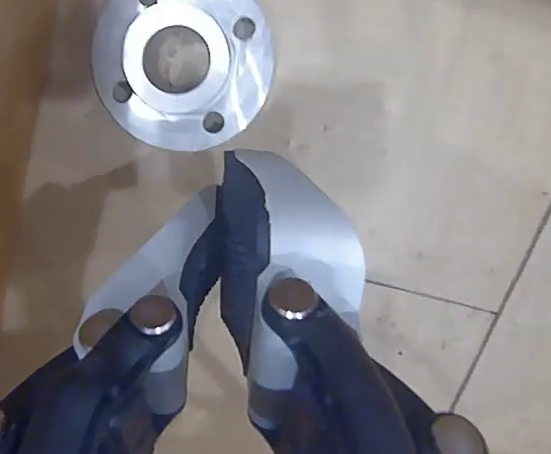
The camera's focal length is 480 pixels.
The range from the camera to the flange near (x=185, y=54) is 148 mm.
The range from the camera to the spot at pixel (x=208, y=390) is 187 mm.
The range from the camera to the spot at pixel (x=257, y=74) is 149 mm.
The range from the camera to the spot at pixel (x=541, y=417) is 201 mm.
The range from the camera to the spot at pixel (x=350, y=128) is 159 mm.
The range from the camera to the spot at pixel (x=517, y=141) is 164 mm.
